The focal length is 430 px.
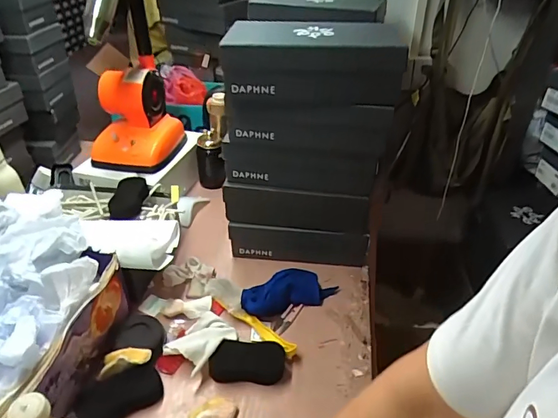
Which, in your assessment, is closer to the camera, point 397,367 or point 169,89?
point 397,367

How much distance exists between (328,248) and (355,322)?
175mm

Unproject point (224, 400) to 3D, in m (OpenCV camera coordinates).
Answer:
(-0.087, 0.303, 0.680)

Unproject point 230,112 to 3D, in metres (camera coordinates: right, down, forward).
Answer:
(-0.086, -0.172, 0.772)

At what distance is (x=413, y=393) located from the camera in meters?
0.358

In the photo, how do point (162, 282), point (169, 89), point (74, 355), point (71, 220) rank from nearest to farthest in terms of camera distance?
point (74, 355)
point (71, 220)
point (162, 282)
point (169, 89)

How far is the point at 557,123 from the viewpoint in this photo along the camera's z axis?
3.292ft

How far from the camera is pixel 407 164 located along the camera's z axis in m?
1.295

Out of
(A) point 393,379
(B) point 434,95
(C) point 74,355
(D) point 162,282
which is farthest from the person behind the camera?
(B) point 434,95

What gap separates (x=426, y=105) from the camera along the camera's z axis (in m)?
1.216

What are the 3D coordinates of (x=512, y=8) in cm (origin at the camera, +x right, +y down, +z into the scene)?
(59.2, -50.9, 108.2)

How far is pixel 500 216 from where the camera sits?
1397mm

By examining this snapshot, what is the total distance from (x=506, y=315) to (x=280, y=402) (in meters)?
0.479

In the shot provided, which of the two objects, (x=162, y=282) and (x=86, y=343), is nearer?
(x=86, y=343)

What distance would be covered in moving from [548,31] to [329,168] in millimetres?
780

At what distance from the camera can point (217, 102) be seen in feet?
3.652

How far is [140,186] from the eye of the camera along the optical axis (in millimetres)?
961

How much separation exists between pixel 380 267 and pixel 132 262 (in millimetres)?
889

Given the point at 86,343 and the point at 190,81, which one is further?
the point at 190,81

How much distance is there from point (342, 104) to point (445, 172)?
719 mm

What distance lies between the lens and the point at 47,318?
62.3 centimetres

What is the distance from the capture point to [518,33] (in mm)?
1164

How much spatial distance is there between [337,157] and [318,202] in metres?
0.110
